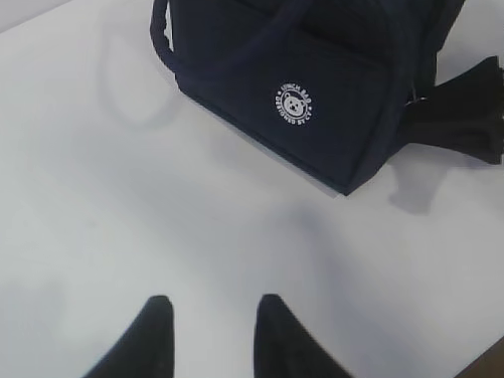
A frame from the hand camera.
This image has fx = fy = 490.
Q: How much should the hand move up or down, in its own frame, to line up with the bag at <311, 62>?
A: Up 4 cm
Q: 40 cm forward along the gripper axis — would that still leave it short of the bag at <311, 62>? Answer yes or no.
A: No
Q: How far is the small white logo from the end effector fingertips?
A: Roughly 28 cm
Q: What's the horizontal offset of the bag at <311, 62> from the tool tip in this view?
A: Right 7 cm
